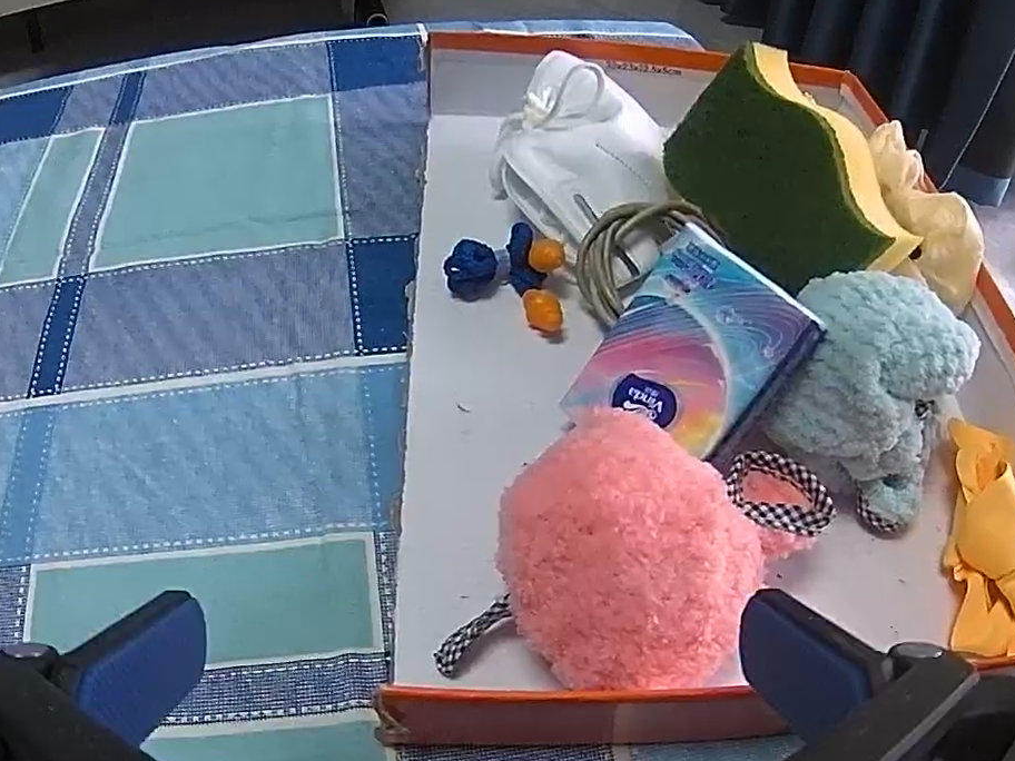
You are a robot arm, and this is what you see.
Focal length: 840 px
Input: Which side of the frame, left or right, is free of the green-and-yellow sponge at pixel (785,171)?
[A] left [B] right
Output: A
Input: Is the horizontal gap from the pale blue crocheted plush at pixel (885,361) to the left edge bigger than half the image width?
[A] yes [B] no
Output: A
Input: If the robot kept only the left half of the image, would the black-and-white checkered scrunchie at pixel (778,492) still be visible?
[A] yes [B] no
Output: B
